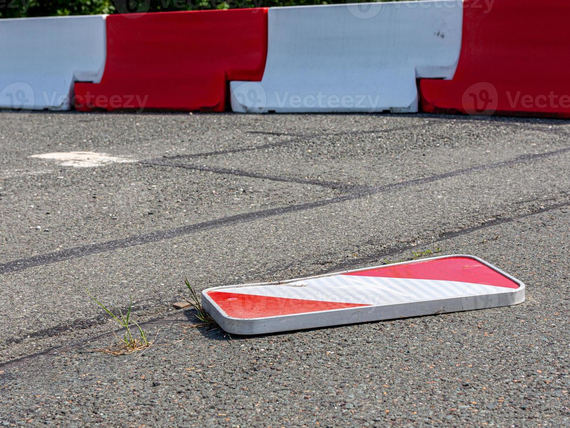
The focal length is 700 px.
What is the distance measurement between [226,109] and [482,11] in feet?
10.9

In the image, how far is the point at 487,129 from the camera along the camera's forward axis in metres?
7.06

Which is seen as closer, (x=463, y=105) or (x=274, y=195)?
(x=274, y=195)

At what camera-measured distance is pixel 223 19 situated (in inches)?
355

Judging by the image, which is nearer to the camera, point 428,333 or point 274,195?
point 428,333

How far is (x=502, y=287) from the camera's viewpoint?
304 cm

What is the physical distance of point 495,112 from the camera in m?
7.72

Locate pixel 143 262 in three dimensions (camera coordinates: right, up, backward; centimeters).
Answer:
(-73, -25, -361)

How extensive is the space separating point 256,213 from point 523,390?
2.48 metres

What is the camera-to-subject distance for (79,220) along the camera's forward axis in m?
4.39

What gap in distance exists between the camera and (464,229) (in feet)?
13.3

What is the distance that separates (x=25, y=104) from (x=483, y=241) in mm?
7863

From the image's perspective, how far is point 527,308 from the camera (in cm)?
294

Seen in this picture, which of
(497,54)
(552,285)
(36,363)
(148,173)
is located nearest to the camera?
(36,363)

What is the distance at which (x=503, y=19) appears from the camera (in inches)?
308

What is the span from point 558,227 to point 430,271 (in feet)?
3.90

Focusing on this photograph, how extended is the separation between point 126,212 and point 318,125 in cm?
347

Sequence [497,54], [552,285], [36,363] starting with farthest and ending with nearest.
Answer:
1. [497,54]
2. [552,285]
3. [36,363]

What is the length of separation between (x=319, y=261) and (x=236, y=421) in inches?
61.4

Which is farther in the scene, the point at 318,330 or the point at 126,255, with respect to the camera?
the point at 126,255

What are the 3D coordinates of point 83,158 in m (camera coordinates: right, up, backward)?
(-1.82, 0.50, -6.28)

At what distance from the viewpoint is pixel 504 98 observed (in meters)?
7.66

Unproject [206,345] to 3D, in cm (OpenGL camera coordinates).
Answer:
(-30, -50, -264)
